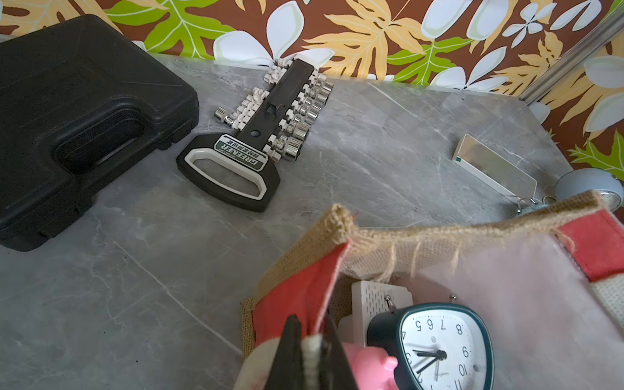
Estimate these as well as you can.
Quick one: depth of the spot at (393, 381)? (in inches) 8.1 inches
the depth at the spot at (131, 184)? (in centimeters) 32.4 centimeters
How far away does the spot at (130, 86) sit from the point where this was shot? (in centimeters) 30.5 centimeters
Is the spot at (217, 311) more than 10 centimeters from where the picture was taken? Yep
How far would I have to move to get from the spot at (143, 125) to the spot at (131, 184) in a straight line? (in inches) 2.7 inches
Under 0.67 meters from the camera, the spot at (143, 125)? Yep
